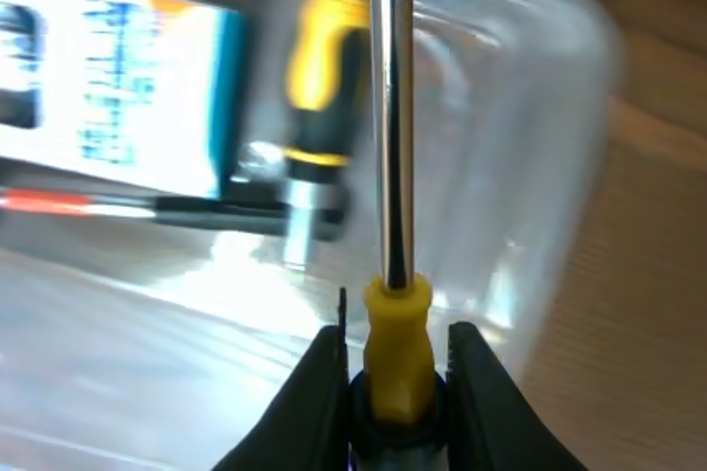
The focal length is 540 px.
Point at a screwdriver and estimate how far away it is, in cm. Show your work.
Location: (327, 63)
Endpoints: (293, 122), (354, 134)
Apparent size = sqrt((354 - 293)^2 + (134 - 122)^2) = 62 px
Real size: about 2.5 cm
Depth = focal length * real size / apparent size = 540 * 2.5 / 62 = 21.8 cm
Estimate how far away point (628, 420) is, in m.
0.270
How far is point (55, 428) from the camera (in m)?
0.281
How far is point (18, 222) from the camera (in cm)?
25.1
